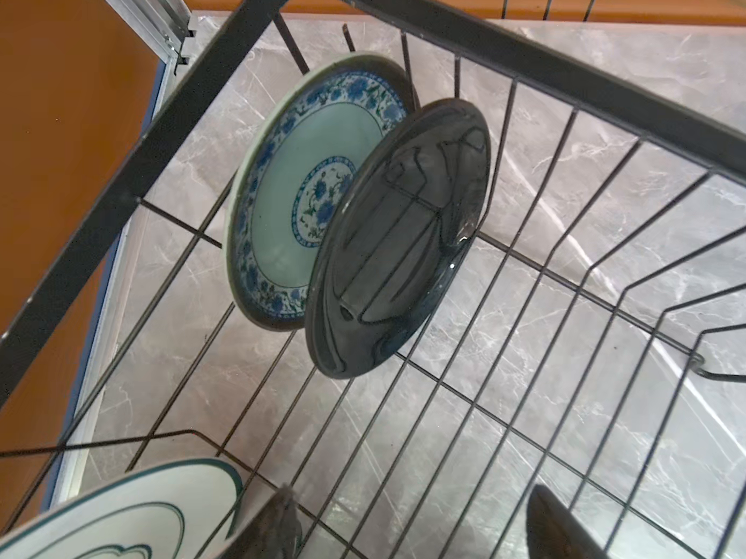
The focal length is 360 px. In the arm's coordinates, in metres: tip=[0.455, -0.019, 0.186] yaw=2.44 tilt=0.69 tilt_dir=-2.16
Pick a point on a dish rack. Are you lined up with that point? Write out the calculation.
Dish rack: at (581, 83)
Spot straight below the gripper: (431, 433)
Offset right in the picture: about 0.061 m
Offset up in the picture: about 0.129 m
Picture right, in the arm's axes = (cos(yaw), sin(yaw)) = (cos(2.44), sin(2.44)) = (-0.764, 0.645)
Picture up, in the arm's axes = (-sin(yaw), cos(yaw)) = (-0.645, -0.764)
Move = offset right * picture right + offset up * picture up = 0.061 * (-0.764, 0.645) + 0.129 * (-0.645, -0.764) = (-0.130, -0.059) m
Goal = tip + move = (0.455, -0.019) + (-0.130, -0.059) = (0.325, -0.078) m
Length of the move = sqrt((-0.130)^2 + (-0.059)^2) = 0.143 m
Lined up (within 0.02 m)? 0.143 >= 0.02, so no
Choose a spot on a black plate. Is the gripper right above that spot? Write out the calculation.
Black plate: at (401, 229)
Spot straight below the gripper: (431, 433)
Offset right in the picture: about -0.010 m
Offset up in the picture: about 0.104 m
Picture right, in the arm's axes = (cos(yaw), sin(yaw)) = (cos(2.44), sin(2.44)) = (-0.764, 0.645)
Picture up, in the arm's axes = (-sin(yaw), cos(yaw)) = (-0.645, -0.764)
Move = offset right * picture right + offset up * picture up = -0.010 * (-0.764, 0.645) + 0.104 * (-0.645, -0.764) = (-0.059, -0.086) m
Goal = tip + move = (0.455, -0.019) + (-0.059, -0.086) = (0.396, -0.105) m
Length of the move = sqrt((-0.059)^2 + (-0.086)^2) = 0.104 m
Lined up (within 0.02 m)? 0.104 >= 0.02, so no
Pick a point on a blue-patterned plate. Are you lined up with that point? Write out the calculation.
Blue-patterned plate: at (323, 130)
Spot straight below the gripper: (431, 433)
Offset right in the picture: about -0.048 m
Offset up in the picture: about 0.148 m
Picture right, in the arm's axes = (cos(yaw), sin(yaw)) = (cos(2.44), sin(2.44)) = (-0.764, 0.645)
Picture up, in the arm's axes = (-sin(yaw), cos(yaw)) = (-0.645, -0.764)
Move = offset right * picture right + offset up * picture up = -0.048 * (-0.764, 0.645) + 0.148 * (-0.645, -0.764) = (-0.059, -0.144) m
Goal = tip + move = (0.455, -0.019) + (-0.059, -0.144) = (0.396, -0.163) m
Length of the move = sqrt((-0.059)^2 + (-0.144)^2) = 0.156 m
Lined up (within 0.02 m)? 0.156 >= 0.02, so no
